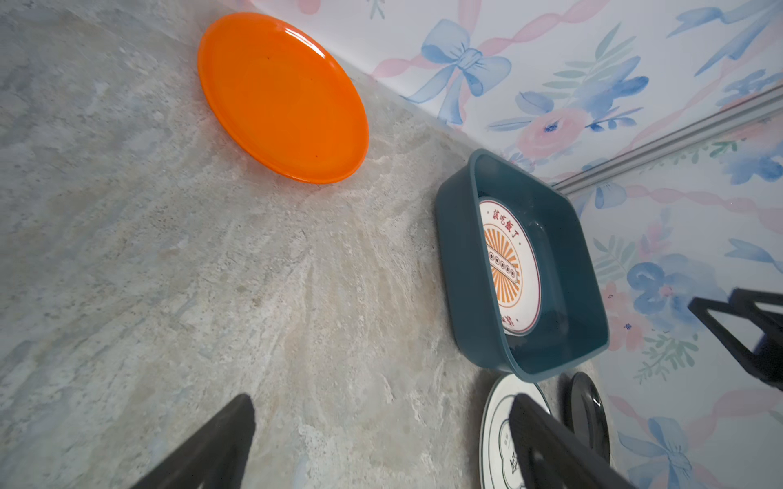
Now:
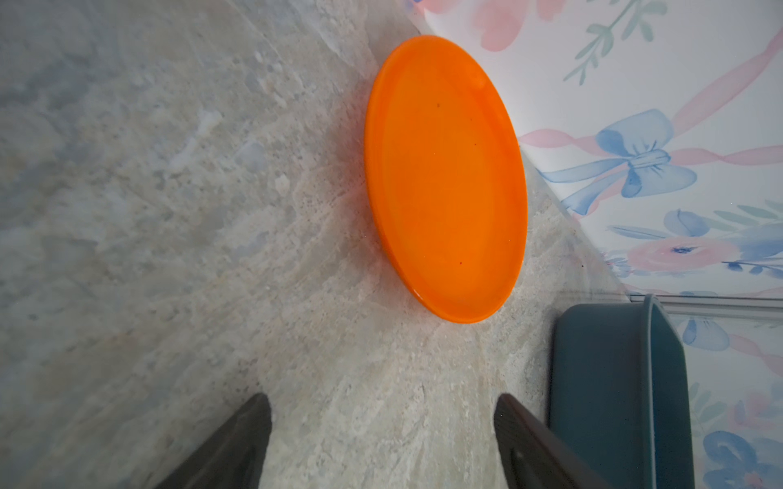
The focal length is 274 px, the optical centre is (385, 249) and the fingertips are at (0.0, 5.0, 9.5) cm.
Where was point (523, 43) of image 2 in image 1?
[327, 2]
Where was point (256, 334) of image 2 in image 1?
[163, 194]
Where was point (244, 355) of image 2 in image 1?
[158, 203]
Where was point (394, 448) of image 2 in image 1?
[285, 263]
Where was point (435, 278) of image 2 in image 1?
[292, 163]
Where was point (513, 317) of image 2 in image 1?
[385, 194]
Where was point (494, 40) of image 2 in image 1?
[307, 7]
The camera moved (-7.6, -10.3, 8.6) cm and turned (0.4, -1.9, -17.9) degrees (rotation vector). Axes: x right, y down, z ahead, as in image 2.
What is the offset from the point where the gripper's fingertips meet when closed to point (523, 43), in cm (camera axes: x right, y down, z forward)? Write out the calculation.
Match in image 1: (327, 2)
Lens distortion: small
Corrected for the turn = (327, 2) rotated by (-0.4, 1.9, 17.9) degrees = (414, 1)
Shift in x = 414 − 523 = -109 px
Pixels from centre = 414 − 385 = 29 px
Depth = (focal length × move right − pixels from centre × move ahead) / shift = (274 × (-7.6) − 29 × 8.6) / (-109) = (-2082.4 − 249.4) / (-109) = -2331.8 / (-109) = 21.4 cm
Right of the camera ≈ 10.8 cm
Down from the camera ≈ -15.1 cm
From the fingertips = (right, down, depth) − fingertips = (10.8, -15.1, 21.4) − (0.0, 5.0, 9.5) = (10.8, -20.1, 11.9) cm
Would the fingertips close on that exact spot? no
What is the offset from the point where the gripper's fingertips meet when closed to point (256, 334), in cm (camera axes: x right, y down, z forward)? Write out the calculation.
Match in image 1: (163, 194)
Lens distortion: small
Corrected for the turn = (163, 194) rotated by (-0.4, 1.9, 17.9) degrees = (204, 135)
Shift in y = 135 − 334 = -199 px
Pixels from centre = 135 − 249 = -114 px
Depth = (focal length × move down − pixels from centre × move ahead) / shift = (274 × (-10.3) − (-114) × 8.6) / (-199) = (-2822.2 − (-980.4)) / (-199) = -1841.8 / (-199) = 9.3 cm
Right of the camera ≈ -4.4 cm
Down from the camera ≈ 2.7 cm
From the fingertips = (right, down, depth) − fingertips = (-4.4, 2.7, 9.3) − (0.0, 5.0, 9.5) = (-4.4, -2.3, -0.2) cm
Would the fingertips close on that exact spot? no
